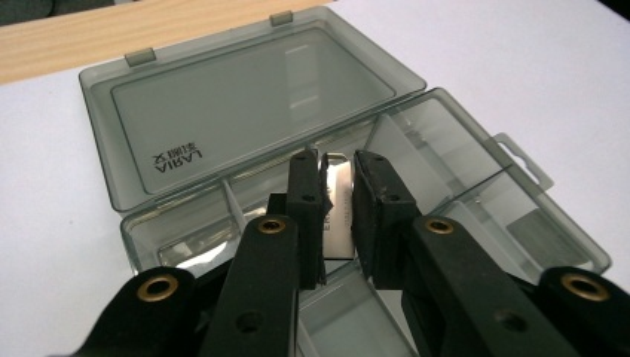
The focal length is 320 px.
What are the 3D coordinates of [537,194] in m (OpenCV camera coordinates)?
(0.123, 0.009, 0.177)

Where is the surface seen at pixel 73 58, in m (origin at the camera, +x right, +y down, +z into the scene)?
(-0.190, -0.094, 0.252)

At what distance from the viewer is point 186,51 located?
0.244 metres

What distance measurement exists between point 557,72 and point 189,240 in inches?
13.32

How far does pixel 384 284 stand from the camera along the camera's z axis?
0.277 ft

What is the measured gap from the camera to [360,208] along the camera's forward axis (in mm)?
92

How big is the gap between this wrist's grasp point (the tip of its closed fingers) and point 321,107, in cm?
12.8

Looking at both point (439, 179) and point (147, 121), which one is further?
point (147, 121)

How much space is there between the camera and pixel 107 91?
8.40 inches

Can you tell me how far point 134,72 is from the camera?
0.227 meters

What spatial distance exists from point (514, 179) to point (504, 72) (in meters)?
0.148

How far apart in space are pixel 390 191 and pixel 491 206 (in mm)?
150

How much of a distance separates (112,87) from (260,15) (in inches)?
5.91

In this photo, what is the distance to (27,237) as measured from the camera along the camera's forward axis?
0.170 meters

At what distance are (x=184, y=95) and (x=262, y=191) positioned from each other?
0.293ft

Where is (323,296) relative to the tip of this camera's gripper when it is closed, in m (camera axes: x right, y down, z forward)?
(-0.006, 0.061, 0.059)

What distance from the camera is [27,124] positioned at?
0.665 feet

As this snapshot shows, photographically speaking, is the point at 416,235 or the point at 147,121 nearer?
the point at 416,235

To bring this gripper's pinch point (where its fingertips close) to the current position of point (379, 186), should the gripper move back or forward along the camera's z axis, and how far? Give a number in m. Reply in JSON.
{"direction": "back", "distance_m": 0.026}

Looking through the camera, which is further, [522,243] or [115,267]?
[522,243]

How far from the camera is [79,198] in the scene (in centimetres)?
18.4

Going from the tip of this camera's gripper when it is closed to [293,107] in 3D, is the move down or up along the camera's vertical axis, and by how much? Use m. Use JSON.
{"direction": "up", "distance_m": 0.052}

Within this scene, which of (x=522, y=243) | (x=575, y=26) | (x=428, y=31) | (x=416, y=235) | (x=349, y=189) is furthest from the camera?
(x=575, y=26)

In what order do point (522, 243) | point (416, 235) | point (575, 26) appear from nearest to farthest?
point (416, 235) < point (522, 243) < point (575, 26)

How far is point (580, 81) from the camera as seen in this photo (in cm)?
28.9

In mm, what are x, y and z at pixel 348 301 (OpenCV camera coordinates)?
(18, 65, 171)

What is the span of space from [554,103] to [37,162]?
14.97 inches
